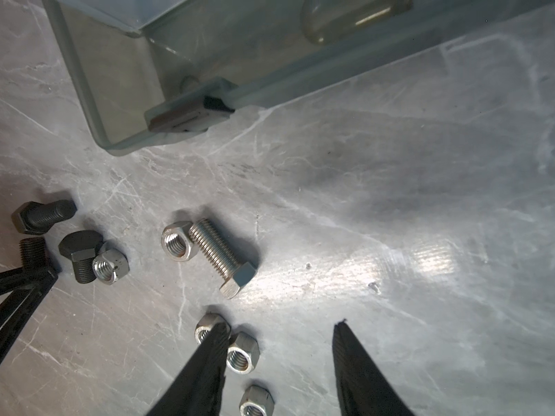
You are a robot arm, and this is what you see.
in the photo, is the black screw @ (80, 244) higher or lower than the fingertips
Higher.
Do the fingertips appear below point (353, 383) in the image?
No.
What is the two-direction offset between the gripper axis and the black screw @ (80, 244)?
Left by 158 millimeters, down by 21 millimeters.
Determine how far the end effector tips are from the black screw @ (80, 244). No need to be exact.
181 millimeters.
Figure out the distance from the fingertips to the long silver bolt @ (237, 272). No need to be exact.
56 millimeters.
